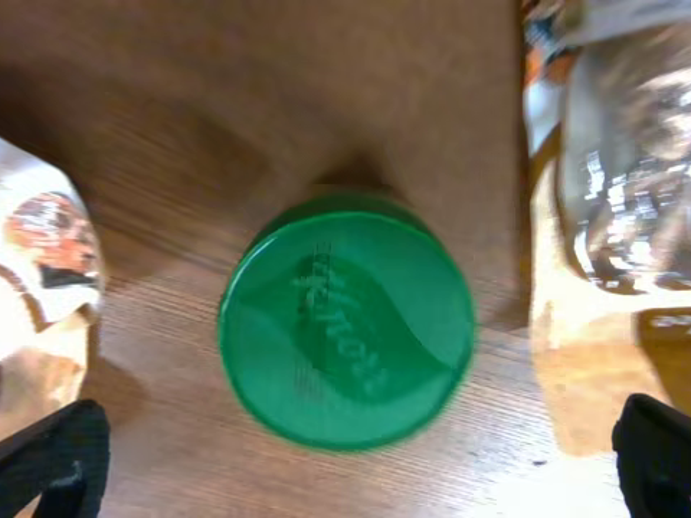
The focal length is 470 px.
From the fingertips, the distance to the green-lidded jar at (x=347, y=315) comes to 3 centimetres.
